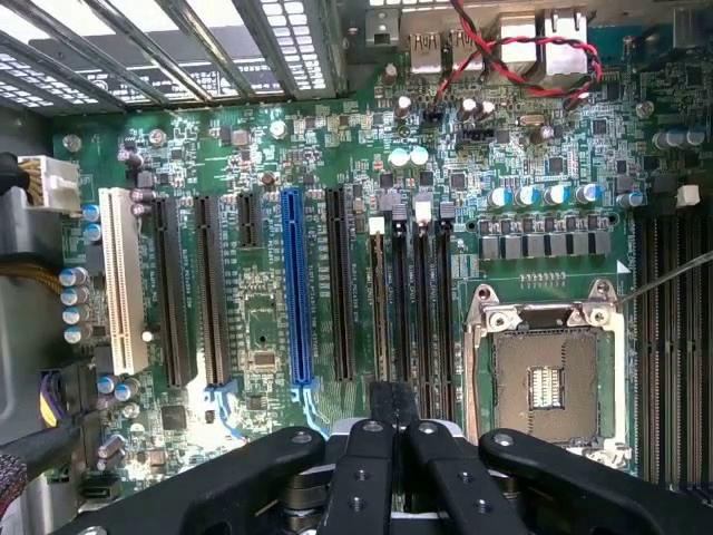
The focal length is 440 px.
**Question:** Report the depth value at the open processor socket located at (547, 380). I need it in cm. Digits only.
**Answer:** 21.1

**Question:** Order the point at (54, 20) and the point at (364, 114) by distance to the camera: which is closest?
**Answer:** point at (54, 20)

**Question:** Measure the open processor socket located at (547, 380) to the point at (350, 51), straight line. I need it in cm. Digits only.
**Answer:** 17.9

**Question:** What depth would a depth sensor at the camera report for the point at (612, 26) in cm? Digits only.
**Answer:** 18.9

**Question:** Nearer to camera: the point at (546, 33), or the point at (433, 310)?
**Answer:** point at (546, 33)

